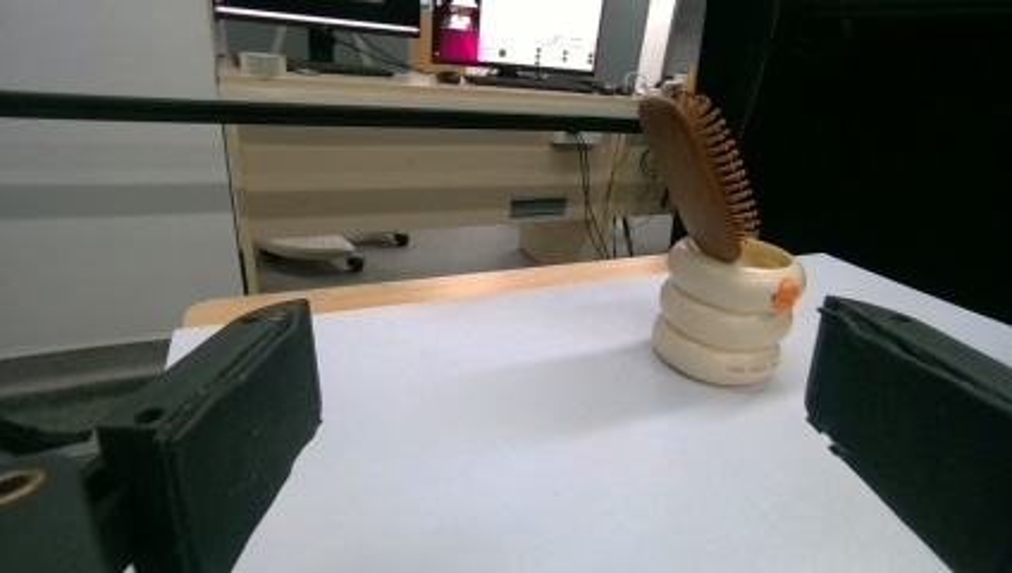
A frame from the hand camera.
Which of the wooden hairbrush or the monitor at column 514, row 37 survives longer if the picture is cropped upward from its bottom?
The monitor
Would a rightward swipe starting at the wooden hairbrush, as seen by the camera, head toward the monitor?
No
Suppose the camera faces due south. Is the monitor on the west or east side of the wooden hairbrush?
East
